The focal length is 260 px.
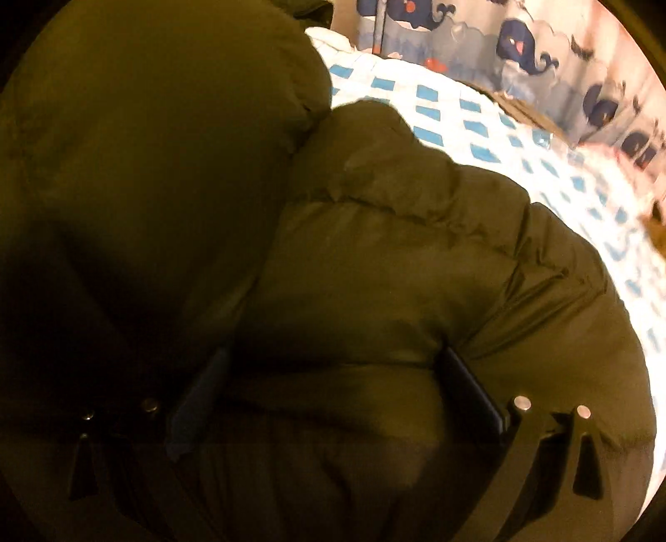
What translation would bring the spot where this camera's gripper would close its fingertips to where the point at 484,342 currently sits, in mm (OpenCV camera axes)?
(74, -6, -18)

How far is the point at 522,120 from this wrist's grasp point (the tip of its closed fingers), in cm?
77.6

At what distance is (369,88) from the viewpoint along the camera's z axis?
0.471m

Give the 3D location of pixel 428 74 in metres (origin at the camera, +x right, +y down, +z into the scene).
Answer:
(0.260, -0.581, 0.514)

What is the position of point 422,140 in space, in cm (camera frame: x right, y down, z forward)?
(14.5, -23.5, 36.7)

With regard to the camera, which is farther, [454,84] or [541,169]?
[454,84]

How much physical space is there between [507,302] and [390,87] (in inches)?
23.63

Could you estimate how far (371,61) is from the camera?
51.5 cm

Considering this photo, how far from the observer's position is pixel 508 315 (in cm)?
11.2

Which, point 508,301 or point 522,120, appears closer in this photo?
point 508,301

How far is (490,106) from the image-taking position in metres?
0.468

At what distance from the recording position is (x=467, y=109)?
1.485ft

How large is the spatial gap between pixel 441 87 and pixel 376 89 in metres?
0.194

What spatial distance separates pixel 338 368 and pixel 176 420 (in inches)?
2.80

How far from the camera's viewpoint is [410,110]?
0.430 m

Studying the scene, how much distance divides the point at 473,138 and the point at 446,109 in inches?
4.76

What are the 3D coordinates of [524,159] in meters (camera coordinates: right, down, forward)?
(0.386, -0.249, 0.377)

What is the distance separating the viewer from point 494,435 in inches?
2.52

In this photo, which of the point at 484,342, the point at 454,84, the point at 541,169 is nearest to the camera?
the point at 484,342

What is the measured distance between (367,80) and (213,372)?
66.5 centimetres

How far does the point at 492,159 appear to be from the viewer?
0.358 m

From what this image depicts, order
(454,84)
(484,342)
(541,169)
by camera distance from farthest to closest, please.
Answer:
(454,84), (541,169), (484,342)

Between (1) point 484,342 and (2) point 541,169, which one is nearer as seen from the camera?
(1) point 484,342

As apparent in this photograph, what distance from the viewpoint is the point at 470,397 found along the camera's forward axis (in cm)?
8.5
